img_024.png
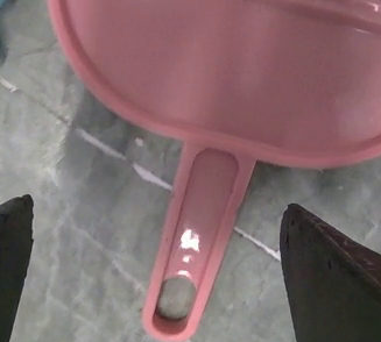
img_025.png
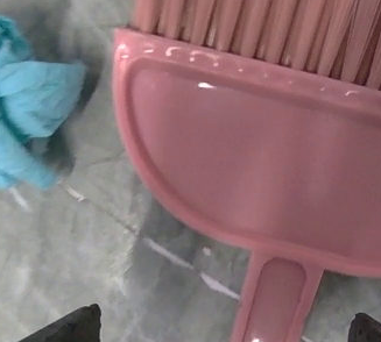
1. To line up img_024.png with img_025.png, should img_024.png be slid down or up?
down
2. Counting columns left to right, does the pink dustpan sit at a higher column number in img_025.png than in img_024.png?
yes
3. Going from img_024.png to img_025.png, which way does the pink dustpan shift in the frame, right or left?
right
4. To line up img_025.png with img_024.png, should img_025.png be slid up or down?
up
